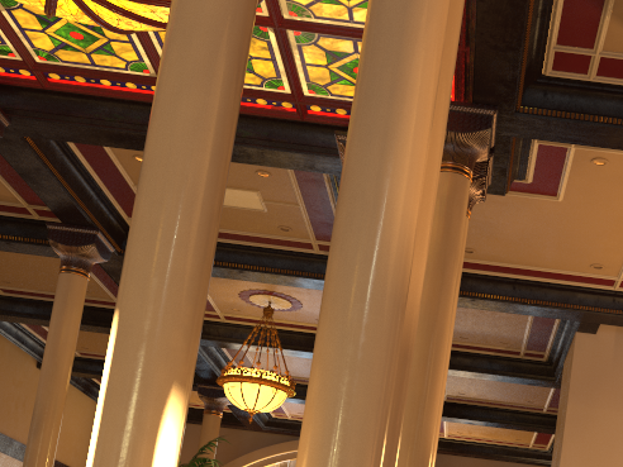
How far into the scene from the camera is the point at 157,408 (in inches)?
176

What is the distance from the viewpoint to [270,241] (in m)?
14.9

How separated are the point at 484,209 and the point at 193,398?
1395 cm

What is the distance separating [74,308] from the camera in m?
14.5

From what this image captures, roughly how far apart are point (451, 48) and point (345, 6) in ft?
12.3

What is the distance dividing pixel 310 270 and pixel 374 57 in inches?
402

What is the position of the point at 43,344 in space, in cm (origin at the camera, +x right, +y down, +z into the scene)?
(-513, 219, 2236)

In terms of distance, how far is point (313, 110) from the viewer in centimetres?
1125

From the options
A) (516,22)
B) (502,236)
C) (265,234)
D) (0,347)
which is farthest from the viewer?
(0,347)

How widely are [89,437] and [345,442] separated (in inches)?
905

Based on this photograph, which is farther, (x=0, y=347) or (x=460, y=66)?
(x=0, y=347)

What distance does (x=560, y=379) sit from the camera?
698 inches

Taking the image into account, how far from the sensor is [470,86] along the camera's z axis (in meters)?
9.76

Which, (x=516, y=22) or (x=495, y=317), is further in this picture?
(x=495, y=317)

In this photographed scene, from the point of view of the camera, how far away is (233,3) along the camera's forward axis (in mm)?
5082

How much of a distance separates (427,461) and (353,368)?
4884mm

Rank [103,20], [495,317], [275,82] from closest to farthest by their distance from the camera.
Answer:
[103,20] → [275,82] → [495,317]

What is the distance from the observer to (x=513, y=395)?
2051cm

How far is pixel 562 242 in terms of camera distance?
43.3ft

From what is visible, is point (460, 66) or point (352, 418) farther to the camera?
point (460, 66)

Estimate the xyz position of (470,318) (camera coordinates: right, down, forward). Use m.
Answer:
(2.33, 1.20, 16.51)

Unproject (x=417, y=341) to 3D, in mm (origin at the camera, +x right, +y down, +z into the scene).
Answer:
(872, 875, 9372)

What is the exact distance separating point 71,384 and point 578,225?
572 inches
